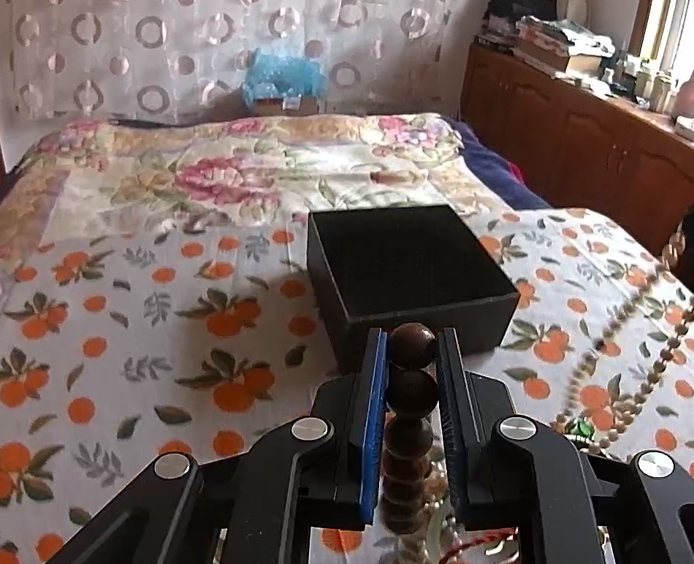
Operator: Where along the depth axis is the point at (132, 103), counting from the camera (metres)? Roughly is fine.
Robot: From the lens, the point at (132, 103) is about 1.81 metres away.
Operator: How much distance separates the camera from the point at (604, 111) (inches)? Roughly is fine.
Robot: The camera sees the point at (604, 111) at a depth of 54 inches.
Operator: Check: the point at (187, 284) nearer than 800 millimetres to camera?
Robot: yes
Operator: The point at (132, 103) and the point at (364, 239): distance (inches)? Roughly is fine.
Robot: The point at (132, 103) and the point at (364, 239) are 76 inches apart.
